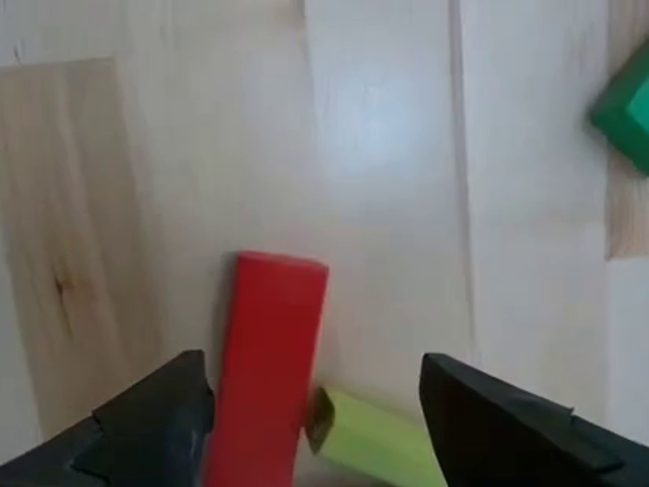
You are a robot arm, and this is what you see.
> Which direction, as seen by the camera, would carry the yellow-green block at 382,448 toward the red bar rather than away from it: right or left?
left
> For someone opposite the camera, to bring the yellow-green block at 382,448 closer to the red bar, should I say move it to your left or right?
right
